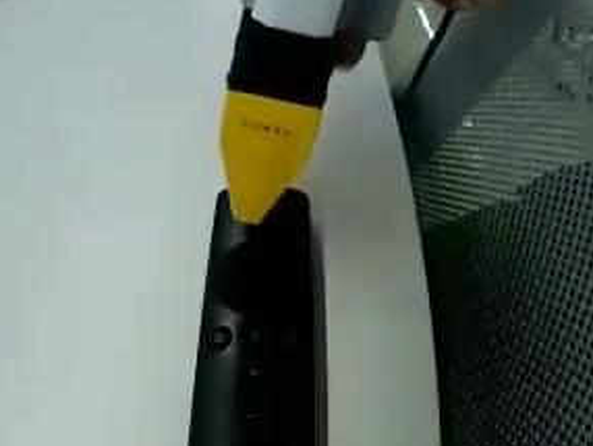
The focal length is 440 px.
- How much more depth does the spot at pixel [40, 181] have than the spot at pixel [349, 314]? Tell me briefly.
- That's about 3.6 centimeters.
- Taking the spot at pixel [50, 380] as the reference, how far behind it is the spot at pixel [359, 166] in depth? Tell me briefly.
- 7.7 centimeters behind.
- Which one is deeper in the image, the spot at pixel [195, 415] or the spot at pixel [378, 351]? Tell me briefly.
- The spot at pixel [378, 351], I'd say.
